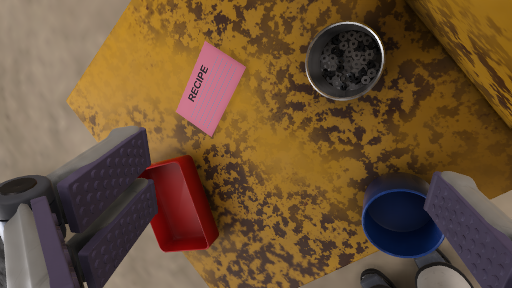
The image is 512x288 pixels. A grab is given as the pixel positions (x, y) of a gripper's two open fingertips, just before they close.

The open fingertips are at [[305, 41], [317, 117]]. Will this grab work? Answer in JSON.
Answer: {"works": false, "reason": "slips"}

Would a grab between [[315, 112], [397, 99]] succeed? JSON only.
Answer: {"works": false, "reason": "slips"}

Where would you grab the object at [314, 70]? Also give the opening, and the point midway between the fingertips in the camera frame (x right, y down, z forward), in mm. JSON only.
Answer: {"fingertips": [[310, 41], [392, 56]], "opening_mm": 90, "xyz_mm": [104, -106, 328]}

